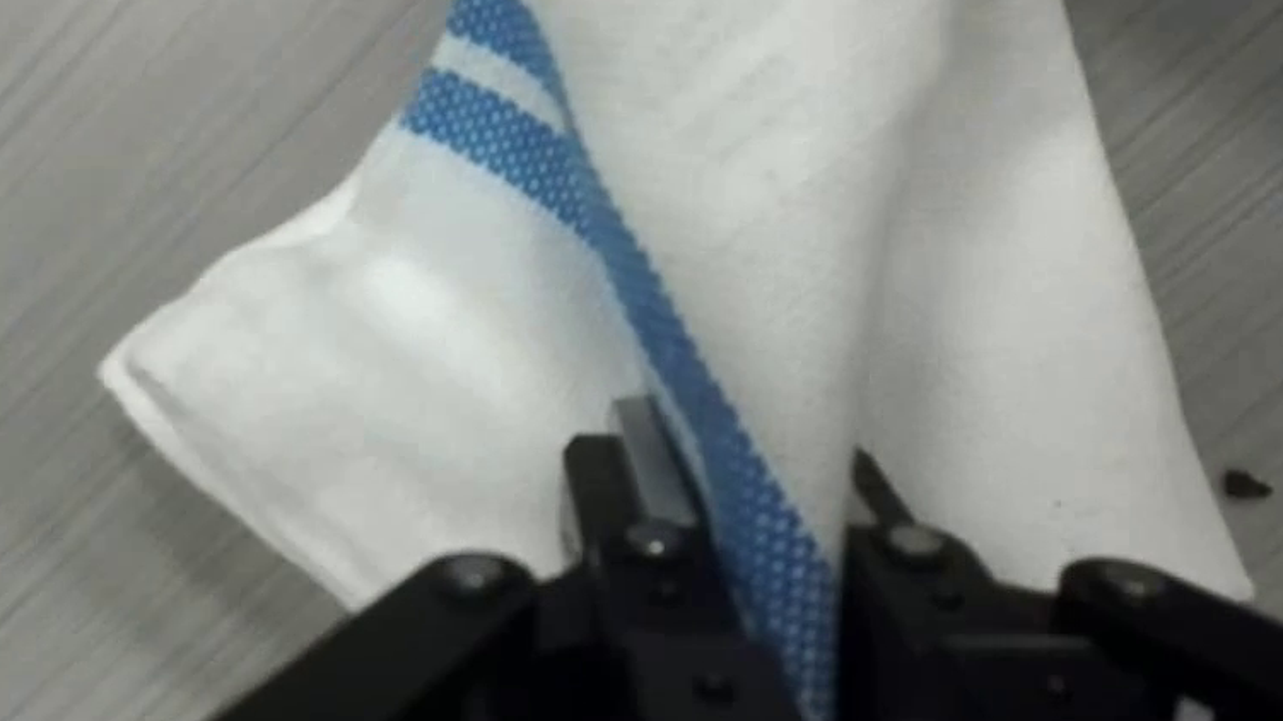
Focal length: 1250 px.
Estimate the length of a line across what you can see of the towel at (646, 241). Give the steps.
True size ≈ 14.9 cm
Opposite edges: (116, 396), (1090, 112)
Size in pixels = √((1090 - 116)² + (396 - 112)²) = 1015 px
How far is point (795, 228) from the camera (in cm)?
14.4
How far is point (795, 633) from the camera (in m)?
0.136
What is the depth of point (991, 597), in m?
0.122
